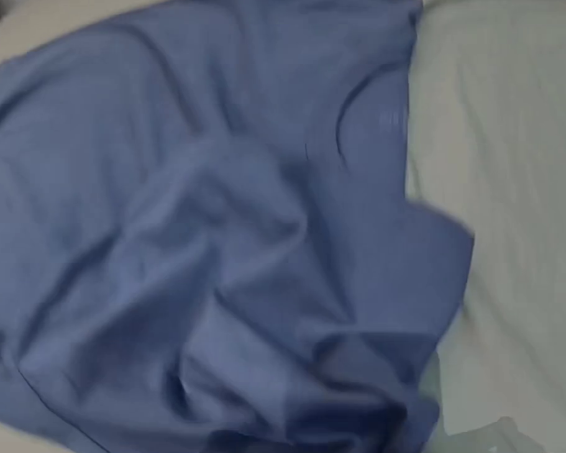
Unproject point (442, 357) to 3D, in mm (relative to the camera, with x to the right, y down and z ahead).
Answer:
(66, 55, 131)

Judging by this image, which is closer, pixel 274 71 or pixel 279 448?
pixel 279 448

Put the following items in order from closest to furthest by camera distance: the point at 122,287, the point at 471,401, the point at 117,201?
the point at 471,401
the point at 122,287
the point at 117,201

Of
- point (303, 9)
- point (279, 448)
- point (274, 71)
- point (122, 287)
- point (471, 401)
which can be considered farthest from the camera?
point (303, 9)

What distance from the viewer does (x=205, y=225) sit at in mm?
187

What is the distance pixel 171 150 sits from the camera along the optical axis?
0.232 metres

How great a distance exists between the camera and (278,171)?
0.199 m

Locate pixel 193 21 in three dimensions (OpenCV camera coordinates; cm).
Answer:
(-11.4, -23.1, 36.2)

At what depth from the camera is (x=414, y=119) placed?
21.9 cm

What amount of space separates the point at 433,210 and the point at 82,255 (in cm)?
20.1

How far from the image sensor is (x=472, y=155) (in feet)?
0.644

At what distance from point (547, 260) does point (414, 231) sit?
7.6 centimetres

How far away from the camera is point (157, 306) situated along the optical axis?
0.177 m

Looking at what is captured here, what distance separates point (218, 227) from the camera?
185 mm

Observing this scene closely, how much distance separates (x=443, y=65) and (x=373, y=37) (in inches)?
2.77

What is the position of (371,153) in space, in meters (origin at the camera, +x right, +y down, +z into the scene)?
(0.051, -0.045, 0.205)

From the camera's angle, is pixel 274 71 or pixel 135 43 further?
pixel 135 43

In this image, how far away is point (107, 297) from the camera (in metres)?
0.175

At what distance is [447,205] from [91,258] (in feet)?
0.668

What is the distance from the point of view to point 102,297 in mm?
175

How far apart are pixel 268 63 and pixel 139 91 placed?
111 mm

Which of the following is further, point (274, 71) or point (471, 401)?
point (274, 71)

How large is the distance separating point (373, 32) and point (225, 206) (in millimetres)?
228
